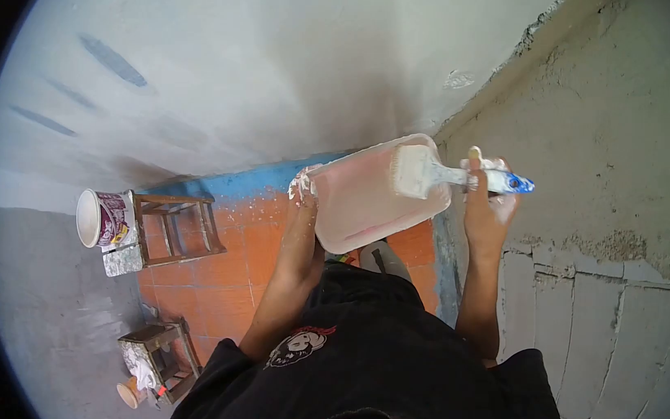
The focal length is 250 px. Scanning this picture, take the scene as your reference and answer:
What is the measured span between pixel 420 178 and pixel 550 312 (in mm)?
777

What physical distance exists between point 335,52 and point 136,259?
0.95 metres

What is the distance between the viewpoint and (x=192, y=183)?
1428mm

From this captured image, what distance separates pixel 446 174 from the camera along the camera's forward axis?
0.884 feet

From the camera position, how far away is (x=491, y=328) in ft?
0.95

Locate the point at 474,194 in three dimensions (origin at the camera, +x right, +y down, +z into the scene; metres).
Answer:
(0.144, -0.016, 0.233)

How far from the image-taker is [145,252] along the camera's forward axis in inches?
29.58

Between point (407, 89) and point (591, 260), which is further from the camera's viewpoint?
point (407, 89)

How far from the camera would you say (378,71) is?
0.60m

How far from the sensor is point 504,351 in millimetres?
840

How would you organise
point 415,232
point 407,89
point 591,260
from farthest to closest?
point 415,232
point 407,89
point 591,260

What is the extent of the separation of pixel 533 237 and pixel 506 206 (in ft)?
2.17

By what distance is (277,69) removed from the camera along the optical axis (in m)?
0.55

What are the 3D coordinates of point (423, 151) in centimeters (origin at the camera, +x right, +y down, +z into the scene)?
(10.7, -7.1, 28.8)

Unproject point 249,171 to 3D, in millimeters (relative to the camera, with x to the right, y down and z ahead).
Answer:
(-510, -220, 1414)

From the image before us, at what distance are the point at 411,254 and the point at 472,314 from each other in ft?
3.41

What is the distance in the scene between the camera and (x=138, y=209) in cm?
74.3

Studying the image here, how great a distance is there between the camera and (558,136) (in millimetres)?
469

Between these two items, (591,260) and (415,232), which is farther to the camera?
(415,232)

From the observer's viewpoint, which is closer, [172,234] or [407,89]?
[407,89]

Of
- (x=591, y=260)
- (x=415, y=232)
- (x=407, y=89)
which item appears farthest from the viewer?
(x=415, y=232)

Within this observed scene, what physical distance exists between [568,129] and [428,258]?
103.9 centimetres

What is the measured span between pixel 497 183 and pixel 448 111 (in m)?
0.76
